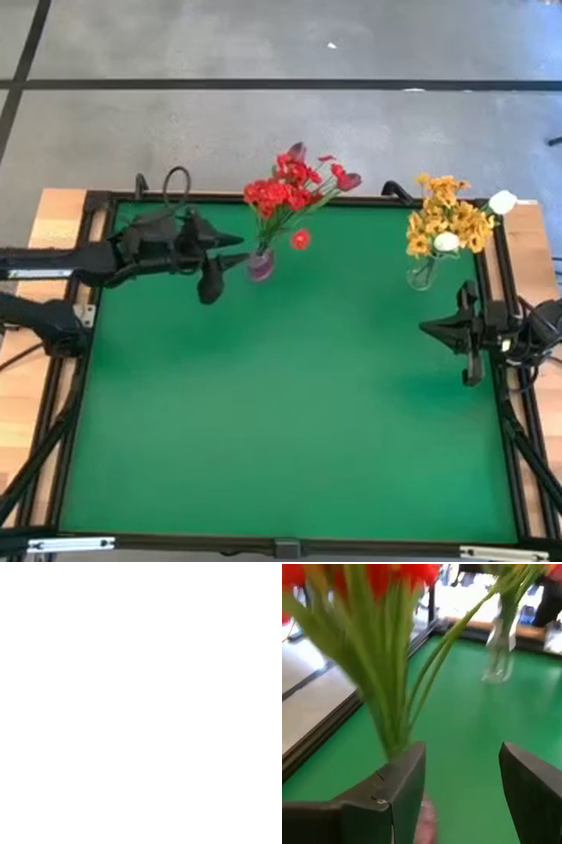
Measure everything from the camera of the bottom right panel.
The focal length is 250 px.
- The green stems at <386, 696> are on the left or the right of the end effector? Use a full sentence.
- Relative to the gripper, the green stems at <386, 696> are on the left.
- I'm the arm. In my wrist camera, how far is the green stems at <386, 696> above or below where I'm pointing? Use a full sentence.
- For the arm to point straight at the green stems at <386, 696>, its up/down shift in the gripper's own frame is 0.005 m up.
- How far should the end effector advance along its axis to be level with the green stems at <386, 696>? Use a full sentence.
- Ignoring sideways offset, the green stems at <386, 696> are ahead of the fingertips along the gripper's pointing direction by 0.061 m.
